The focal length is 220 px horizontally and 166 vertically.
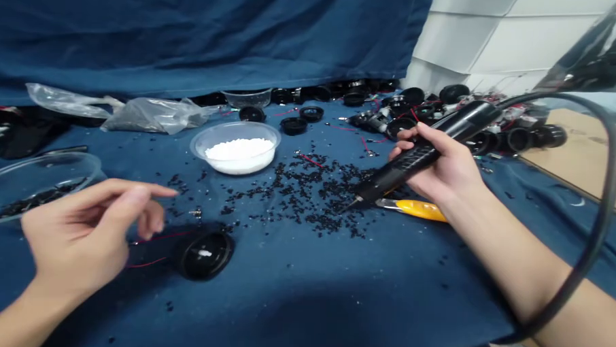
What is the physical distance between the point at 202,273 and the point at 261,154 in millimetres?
214

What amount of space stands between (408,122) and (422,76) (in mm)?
302

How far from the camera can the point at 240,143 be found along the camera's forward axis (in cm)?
39.1

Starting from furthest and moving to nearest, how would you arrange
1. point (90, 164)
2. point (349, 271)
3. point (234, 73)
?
point (234, 73) > point (90, 164) > point (349, 271)

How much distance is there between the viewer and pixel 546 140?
0.386 meters

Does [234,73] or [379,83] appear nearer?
[234,73]

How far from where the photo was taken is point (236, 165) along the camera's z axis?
34.3 cm

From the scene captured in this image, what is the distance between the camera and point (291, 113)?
0.528 metres

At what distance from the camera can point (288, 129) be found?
0.451m

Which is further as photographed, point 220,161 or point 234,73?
point 234,73

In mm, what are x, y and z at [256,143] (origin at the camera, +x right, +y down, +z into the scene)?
(-94, -76, 391)

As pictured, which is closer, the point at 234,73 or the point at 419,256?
the point at 419,256

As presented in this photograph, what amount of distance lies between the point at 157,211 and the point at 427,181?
0.273 m

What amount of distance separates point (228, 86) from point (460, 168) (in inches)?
20.84

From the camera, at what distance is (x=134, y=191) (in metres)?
0.161

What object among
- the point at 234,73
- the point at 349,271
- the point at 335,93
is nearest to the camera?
the point at 349,271

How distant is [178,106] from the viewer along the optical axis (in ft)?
1.518

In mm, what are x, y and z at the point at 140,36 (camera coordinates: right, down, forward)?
(-335, -364, 391)

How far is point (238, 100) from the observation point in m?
0.539

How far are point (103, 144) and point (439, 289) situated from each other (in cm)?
61.1

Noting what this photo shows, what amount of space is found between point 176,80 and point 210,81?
7.5 centimetres

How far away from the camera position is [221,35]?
0.409 metres

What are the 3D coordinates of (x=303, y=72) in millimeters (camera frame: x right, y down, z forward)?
(-12, -341, 511)
